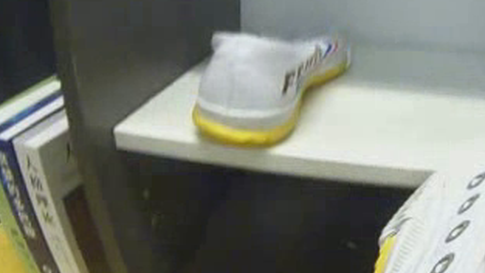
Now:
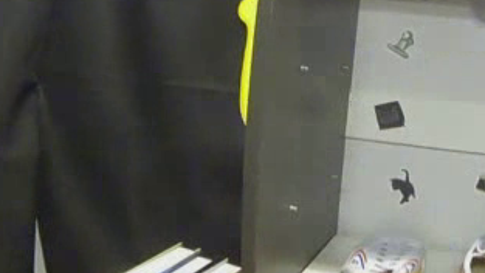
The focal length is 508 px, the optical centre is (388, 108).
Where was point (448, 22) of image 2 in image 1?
out of view
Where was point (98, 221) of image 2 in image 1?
out of view
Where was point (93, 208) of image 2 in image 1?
out of view
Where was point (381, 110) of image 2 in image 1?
out of view
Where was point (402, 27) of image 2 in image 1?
out of view
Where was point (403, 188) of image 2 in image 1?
out of view
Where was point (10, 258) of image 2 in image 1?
out of view
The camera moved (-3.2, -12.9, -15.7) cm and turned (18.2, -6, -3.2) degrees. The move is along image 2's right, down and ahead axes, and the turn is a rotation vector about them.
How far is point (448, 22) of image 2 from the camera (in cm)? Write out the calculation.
Same point in image 1: out of view, so can't triangulate
Depth ~ 68.3 cm
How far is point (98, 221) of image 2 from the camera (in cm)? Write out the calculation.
Same point in image 1: out of view, so can't triangulate
Depth ~ 87.6 cm
